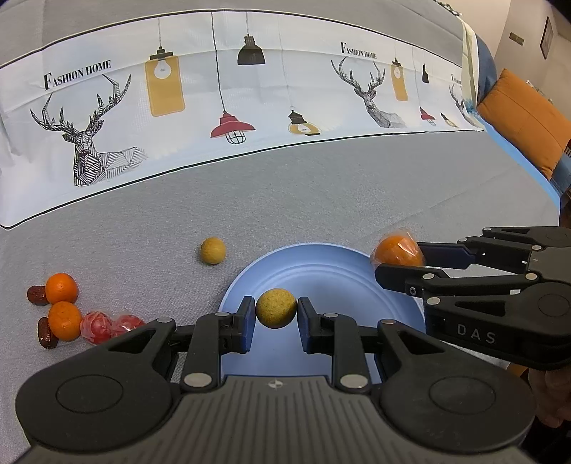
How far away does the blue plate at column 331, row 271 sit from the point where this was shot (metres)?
0.276 m

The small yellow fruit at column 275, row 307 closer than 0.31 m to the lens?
yes

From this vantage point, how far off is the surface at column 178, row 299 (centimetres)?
24.2 cm

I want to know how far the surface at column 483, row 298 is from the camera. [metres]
0.096 m

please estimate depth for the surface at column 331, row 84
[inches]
20.3 in

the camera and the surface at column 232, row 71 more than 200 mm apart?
yes

